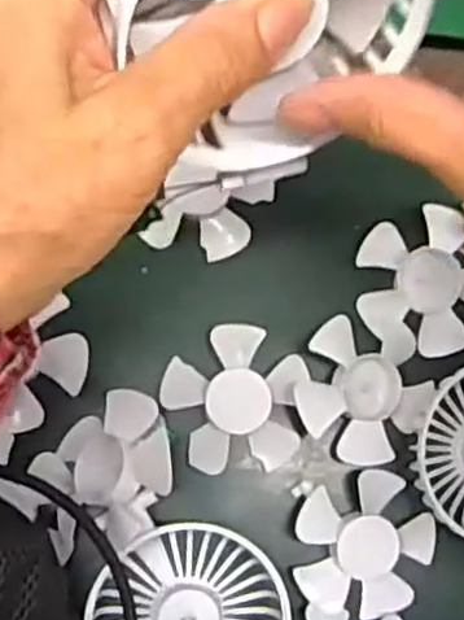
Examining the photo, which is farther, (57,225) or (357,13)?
(357,13)

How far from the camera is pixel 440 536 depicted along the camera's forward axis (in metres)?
0.402

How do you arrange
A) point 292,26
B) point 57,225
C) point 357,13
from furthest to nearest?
point 357,13
point 292,26
point 57,225

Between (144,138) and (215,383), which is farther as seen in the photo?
(215,383)

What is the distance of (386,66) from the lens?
263 mm

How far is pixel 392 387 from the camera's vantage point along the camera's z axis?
405mm

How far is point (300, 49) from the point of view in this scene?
0.240 meters

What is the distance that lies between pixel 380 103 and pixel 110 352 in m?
0.218

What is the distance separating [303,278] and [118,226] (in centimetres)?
22.3

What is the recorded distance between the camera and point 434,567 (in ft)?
1.315

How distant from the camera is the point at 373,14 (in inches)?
10.03

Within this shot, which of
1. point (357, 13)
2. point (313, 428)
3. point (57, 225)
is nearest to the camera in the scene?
point (57, 225)

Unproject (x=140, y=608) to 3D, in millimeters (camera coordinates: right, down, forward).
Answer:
(-43, 140, 386)

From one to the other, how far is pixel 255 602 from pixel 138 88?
0.881ft

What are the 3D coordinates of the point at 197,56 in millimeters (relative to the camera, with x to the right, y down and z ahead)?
(-8, -61, 216)

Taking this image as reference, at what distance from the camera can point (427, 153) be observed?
0.228m

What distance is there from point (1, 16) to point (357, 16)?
0.353 ft

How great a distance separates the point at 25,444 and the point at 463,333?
217 mm

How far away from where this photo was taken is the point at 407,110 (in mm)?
229

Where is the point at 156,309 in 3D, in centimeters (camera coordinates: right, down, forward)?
(-3.7, 0.1, 41.8)

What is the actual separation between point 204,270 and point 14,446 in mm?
123

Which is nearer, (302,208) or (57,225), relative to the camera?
(57,225)

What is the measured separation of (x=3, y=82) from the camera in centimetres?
19.6
